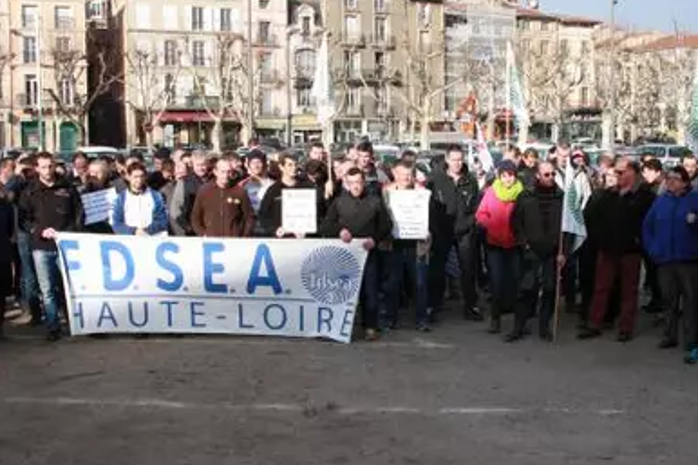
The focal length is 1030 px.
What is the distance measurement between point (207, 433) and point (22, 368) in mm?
2941

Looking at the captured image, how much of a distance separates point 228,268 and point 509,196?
3.15 meters

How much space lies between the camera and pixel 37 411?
793 centimetres

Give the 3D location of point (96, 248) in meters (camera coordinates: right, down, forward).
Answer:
(-2.62, 0.17, 10.93)

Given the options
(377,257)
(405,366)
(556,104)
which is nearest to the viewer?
(405,366)

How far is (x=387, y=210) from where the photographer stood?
1131 centimetres

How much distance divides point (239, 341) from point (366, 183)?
225cm

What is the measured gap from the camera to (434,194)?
12753 mm

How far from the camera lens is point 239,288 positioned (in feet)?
35.5

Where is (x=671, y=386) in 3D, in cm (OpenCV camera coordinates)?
(278, 133, 872)

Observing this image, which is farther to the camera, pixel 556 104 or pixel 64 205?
pixel 556 104

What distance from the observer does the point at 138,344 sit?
10600 mm

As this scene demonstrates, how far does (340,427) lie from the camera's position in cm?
743

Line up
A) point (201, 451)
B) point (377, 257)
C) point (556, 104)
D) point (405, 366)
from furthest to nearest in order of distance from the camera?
point (556, 104) → point (377, 257) → point (405, 366) → point (201, 451)

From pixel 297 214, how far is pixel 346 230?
2.30ft

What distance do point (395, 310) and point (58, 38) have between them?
231 ft

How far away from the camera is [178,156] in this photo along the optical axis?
13.7m

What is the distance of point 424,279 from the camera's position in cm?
1173

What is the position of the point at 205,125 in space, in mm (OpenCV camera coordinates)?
(-10774, -8027, 78447)

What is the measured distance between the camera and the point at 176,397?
8361 mm

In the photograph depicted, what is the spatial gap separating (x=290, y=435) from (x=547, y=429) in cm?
185

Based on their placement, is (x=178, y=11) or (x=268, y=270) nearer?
(x=268, y=270)
